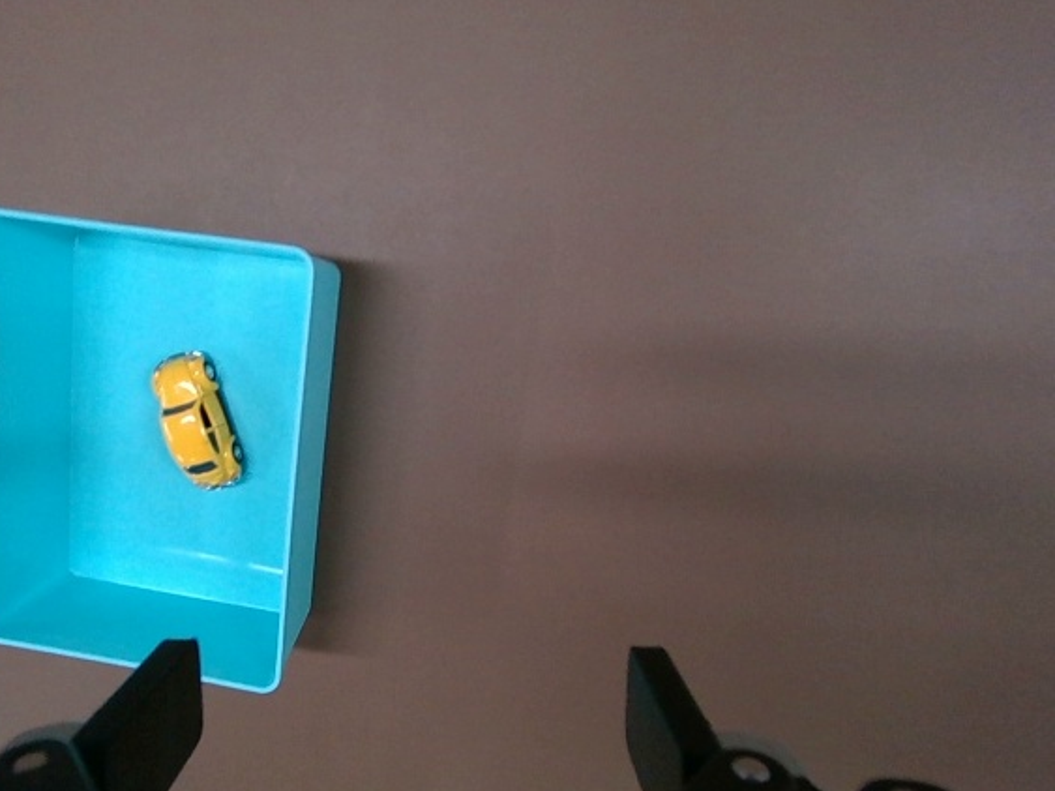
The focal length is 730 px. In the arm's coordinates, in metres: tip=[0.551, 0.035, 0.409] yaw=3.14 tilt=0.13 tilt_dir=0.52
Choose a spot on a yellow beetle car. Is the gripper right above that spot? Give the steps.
Yellow beetle car: at (199, 433)
Spot straight below the gripper: (506, 412)
Offset right in the picture ≈ -0.237 m
Offset up in the picture ≈ -0.011 m
Picture right, in the arm's axes = (cos(yaw), sin(yaw)) = (cos(3.14), sin(3.14)) = (-1.000, 0.002)
Picture up, in the arm's axes = (-sin(yaw), cos(yaw)) = (-0.002, -1.000)
Move = offset right × picture right + offset up × picture up = -0.237 × (-1.000, 0.002) + (-0.011) × (-0.002, -1.000) = (0.237, 0.011) m
Target = tip + move = (0.551, 0.035) + (0.237, 0.011) = (0.788, 0.046) m
Length of the move = √(0.237² + 0.011²) = 0.237 m
Lined up (within 0.02 m)? 0.237 ≥ 0.02, so no
